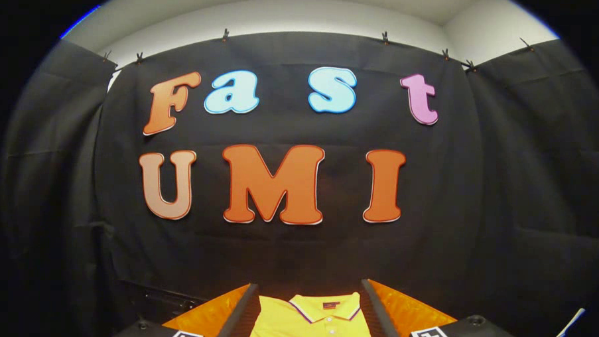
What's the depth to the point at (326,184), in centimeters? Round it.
Estimated at 78 cm.
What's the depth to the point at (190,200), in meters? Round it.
Roughly 0.76 m from the viewpoint.
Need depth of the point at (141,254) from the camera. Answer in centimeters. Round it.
Around 75 cm.
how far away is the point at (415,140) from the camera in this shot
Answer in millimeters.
The camera is 822 mm from the point at (415,140).
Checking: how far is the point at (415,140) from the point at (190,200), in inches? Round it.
Best guess: 39 in.
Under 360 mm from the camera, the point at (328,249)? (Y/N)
N
